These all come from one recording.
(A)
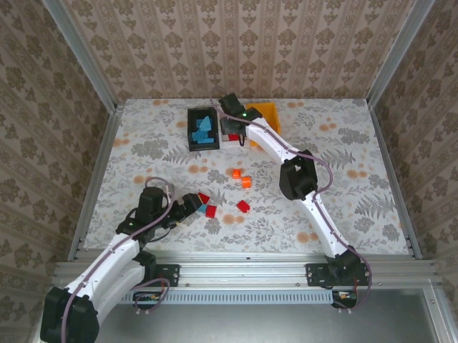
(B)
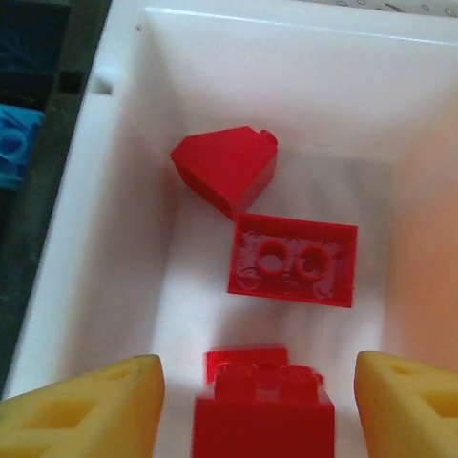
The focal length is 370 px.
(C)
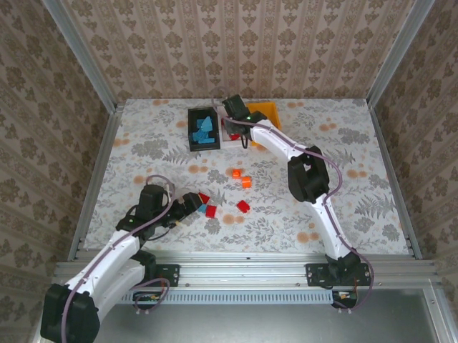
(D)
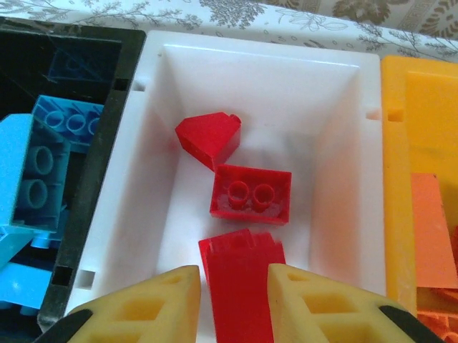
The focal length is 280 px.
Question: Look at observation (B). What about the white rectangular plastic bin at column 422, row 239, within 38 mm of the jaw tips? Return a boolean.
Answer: False

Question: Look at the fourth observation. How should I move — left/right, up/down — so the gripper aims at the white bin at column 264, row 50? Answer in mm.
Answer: Right by 17 mm, up by 68 mm.

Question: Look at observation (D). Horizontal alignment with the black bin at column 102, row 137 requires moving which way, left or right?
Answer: Left.

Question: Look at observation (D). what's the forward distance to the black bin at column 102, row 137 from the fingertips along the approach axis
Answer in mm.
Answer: 55 mm.

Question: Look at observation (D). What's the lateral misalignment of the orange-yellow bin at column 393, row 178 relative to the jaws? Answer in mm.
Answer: Right by 70 mm.

